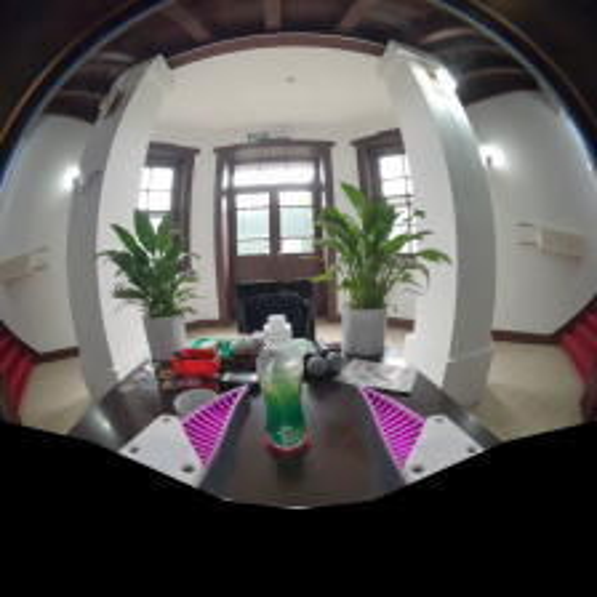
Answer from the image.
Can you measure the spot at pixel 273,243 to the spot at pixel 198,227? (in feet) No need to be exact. 4
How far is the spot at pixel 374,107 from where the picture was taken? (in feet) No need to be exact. 8
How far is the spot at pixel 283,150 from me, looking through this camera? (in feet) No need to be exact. 10
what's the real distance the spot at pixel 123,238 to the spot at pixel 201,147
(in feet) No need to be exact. 11
